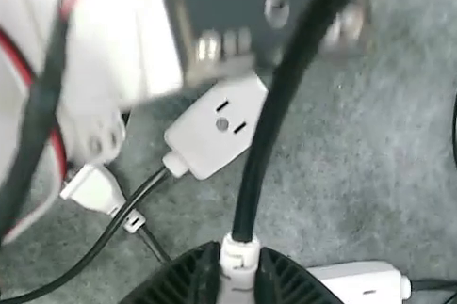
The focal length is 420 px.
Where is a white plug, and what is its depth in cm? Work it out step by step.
Position in the image: (212, 133)
Edges: (170, 169), (265, 87)
Apparent size = sqrt((265 - 170)^2 + (169 - 87)^2) = 125 px
Physical size: about 5.8 cm
Distance from the camera = focal length * physical size / apparent size = 420 * 5.8 / 125 = 19.5 cm
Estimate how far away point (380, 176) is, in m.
0.216
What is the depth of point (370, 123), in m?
0.210
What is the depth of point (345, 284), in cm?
20.3
